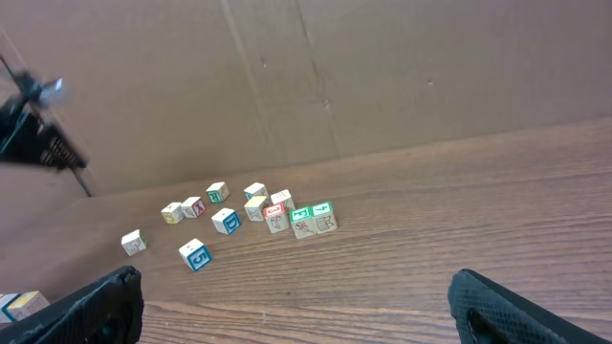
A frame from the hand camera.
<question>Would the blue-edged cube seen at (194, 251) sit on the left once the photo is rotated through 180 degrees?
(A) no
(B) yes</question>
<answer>A</answer>
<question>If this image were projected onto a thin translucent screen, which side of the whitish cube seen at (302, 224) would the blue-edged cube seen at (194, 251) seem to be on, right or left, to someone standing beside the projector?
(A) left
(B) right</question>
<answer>A</answer>
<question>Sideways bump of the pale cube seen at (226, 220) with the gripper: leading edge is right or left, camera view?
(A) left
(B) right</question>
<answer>A</answer>
